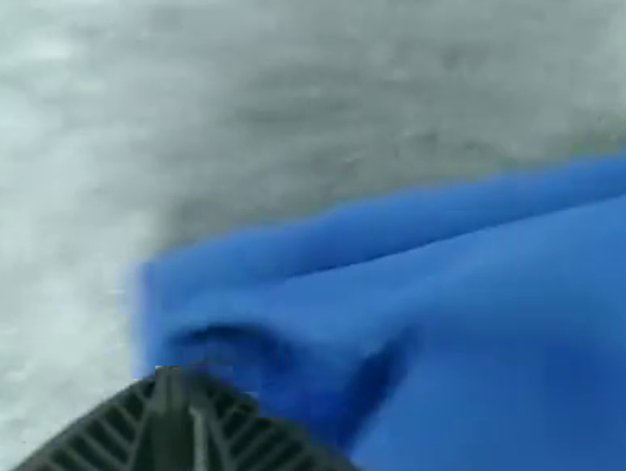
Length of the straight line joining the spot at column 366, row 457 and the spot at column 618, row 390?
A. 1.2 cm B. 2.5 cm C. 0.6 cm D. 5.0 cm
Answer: D
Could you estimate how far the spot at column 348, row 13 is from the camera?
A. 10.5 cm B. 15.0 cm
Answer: B
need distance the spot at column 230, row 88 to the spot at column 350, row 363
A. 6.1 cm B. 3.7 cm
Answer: A
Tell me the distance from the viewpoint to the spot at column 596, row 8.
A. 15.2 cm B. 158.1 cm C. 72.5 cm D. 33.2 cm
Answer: A
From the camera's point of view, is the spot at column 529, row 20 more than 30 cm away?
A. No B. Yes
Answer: A
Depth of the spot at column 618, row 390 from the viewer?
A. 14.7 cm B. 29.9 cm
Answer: A
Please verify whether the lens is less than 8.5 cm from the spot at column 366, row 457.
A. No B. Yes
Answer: A
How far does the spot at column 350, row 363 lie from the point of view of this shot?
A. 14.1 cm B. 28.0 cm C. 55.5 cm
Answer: A
